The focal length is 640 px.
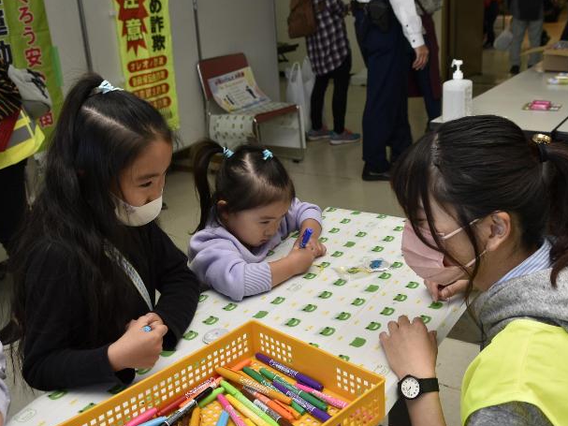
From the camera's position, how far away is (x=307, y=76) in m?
5.25

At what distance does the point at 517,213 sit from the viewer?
3.27ft

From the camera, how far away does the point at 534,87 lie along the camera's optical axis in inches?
121

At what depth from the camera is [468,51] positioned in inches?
288

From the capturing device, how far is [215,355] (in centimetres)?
114

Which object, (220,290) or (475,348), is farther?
(475,348)

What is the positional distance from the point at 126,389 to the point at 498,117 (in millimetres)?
754

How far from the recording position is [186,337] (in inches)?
49.9

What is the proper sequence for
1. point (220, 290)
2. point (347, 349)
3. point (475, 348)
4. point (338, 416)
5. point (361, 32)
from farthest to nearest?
point (361, 32), point (475, 348), point (220, 290), point (347, 349), point (338, 416)

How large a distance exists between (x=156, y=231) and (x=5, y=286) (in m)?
1.92

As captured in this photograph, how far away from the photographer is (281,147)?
198 inches

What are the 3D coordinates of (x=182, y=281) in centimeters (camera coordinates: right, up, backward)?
(-23, -15, -142)

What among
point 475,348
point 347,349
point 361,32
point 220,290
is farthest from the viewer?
point 361,32

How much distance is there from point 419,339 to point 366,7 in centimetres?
294

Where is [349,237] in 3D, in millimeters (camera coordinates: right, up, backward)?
(176, -65, -1714)

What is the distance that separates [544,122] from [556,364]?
174 centimetres

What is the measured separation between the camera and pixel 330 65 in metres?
4.88

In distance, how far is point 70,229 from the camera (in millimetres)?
1185

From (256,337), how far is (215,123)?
3.45 m

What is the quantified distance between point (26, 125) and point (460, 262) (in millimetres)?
2115

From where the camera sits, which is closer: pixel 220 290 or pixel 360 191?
pixel 220 290

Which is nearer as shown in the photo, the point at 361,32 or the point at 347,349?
the point at 347,349

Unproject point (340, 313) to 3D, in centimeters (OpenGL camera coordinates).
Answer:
(12, -21, -132)
